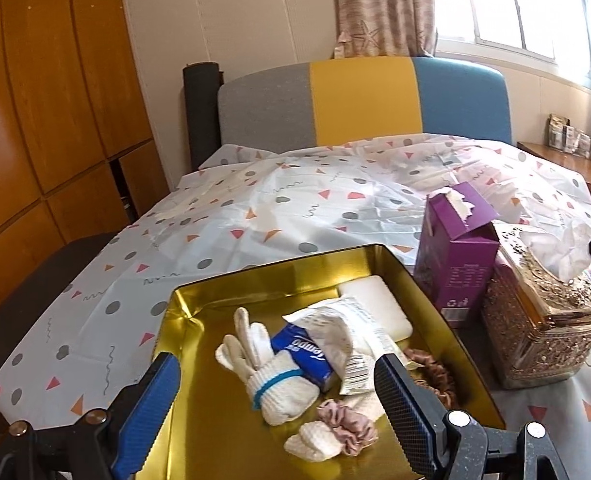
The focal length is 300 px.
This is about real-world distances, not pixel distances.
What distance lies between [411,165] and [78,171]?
3.882 ft

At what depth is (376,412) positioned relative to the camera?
0.20m

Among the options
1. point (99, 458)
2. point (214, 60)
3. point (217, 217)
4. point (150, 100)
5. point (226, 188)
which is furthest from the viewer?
point (150, 100)

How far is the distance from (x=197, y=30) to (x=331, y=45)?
627 millimetres

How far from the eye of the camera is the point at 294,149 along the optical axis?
1049 mm

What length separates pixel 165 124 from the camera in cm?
137.7

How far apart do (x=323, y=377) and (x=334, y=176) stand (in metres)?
0.52

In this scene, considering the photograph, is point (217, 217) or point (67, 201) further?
point (67, 201)

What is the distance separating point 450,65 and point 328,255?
98.2cm

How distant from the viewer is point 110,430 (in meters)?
0.06

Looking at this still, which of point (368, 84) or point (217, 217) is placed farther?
point (368, 84)

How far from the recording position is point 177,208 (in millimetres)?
780

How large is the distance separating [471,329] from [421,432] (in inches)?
11.31

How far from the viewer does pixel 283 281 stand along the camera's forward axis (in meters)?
0.38

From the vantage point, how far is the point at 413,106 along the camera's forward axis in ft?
3.00

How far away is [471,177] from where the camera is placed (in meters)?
0.63

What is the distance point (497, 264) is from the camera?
255mm

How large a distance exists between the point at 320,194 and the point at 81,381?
546 mm

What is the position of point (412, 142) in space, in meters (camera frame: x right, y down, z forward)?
(0.390, -0.334, 0.910)

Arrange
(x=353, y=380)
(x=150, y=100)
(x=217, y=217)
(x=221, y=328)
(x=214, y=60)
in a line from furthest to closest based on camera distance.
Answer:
(x=150, y=100) > (x=214, y=60) > (x=217, y=217) > (x=221, y=328) > (x=353, y=380)

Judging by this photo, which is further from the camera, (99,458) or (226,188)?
(226,188)

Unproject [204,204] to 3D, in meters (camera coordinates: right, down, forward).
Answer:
(-0.225, -0.091, 0.719)

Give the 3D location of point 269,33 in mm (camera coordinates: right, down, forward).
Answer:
(-95, -923, 1089)
